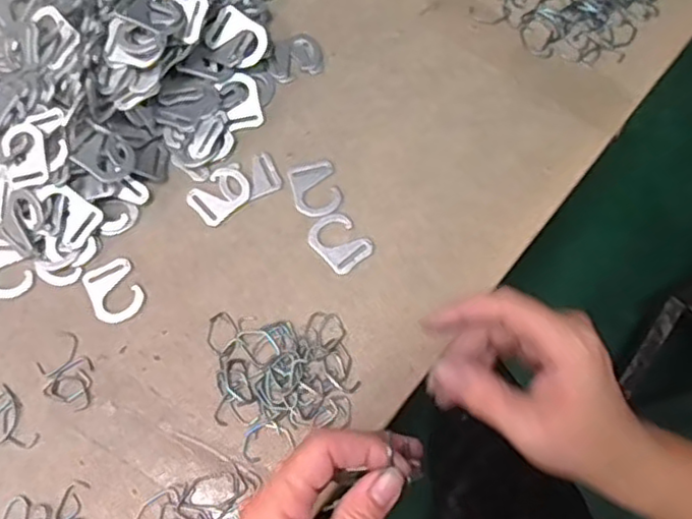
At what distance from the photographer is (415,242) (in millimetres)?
496

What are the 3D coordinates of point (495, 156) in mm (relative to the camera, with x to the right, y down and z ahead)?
(114, -79, 525)

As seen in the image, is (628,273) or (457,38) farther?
(628,273)

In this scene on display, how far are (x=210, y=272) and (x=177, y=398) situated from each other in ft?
0.30

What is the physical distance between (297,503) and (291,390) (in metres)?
0.17

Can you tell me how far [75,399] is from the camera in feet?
1.47

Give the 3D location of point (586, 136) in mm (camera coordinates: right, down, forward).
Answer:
(185, -94, 531)

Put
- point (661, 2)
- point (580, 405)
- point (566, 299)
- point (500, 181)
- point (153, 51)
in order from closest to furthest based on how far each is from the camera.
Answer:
point (580, 405) → point (153, 51) → point (500, 181) → point (661, 2) → point (566, 299)

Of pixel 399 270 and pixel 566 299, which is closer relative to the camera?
pixel 399 270

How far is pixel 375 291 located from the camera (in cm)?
48.3

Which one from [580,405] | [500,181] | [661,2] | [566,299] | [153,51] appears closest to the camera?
[580,405]

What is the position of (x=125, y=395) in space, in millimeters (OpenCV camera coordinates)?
(-148, 91, 451)

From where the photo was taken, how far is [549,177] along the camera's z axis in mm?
519

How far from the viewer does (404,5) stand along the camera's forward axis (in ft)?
1.88

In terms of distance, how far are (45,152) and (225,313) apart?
0.17 meters

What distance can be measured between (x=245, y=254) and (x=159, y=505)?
177 millimetres

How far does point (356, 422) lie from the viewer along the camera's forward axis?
0.45m

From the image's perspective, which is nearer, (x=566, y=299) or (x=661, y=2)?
(x=661, y=2)

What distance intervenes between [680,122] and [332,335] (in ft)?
4.18

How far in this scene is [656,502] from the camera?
347 mm

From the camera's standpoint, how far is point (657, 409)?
131.2 cm

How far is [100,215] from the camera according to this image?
1.582 feet

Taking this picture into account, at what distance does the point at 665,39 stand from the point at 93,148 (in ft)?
1.52
